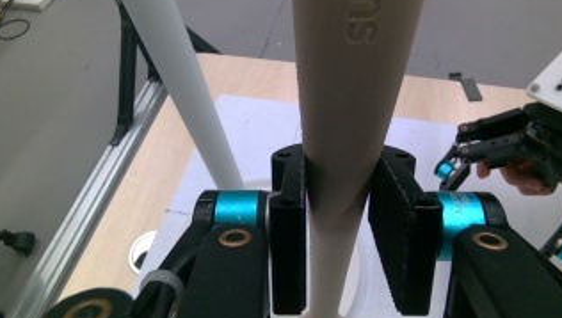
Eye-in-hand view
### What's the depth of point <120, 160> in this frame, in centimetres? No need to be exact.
Point <120, 160> sits about 131 cm away.

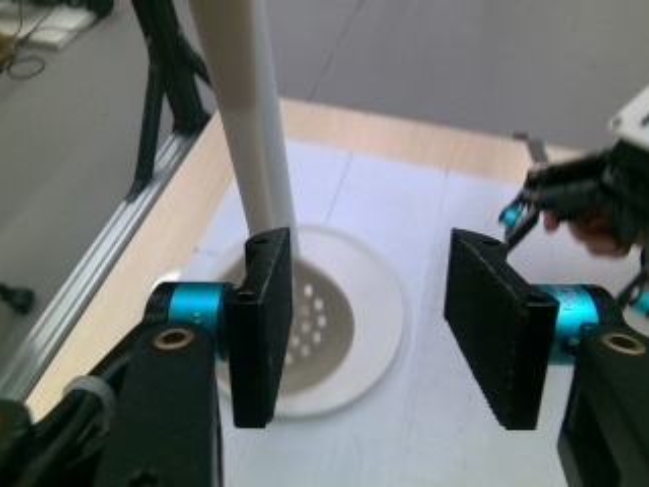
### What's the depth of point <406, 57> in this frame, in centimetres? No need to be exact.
Point <406, 57> sits about 176 cm away.

